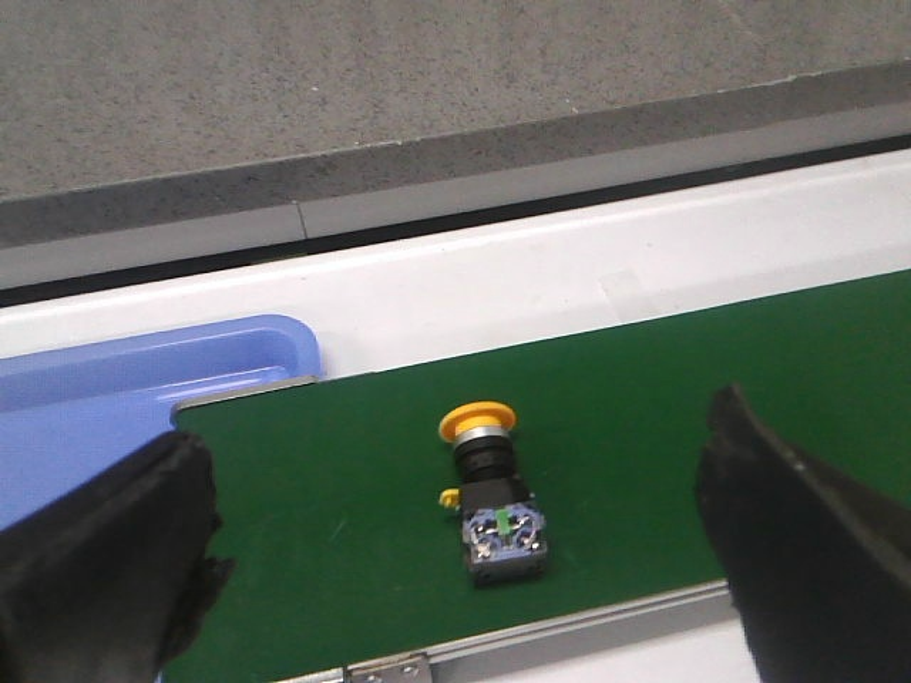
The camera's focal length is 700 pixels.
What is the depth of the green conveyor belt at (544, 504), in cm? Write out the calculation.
Physical span: about 13.8 cm
Edges: (513, 347), (566, 612)
Apparent span = sqrt((566 - 513)^2 + (612 - 347)^2) = 270 px
Depth = focal length * physical span / apparent span = 700 * 13.8 / 270 = 35.8 cm
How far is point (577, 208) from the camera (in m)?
0.558
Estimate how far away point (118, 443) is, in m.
0.432
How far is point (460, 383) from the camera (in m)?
0.375
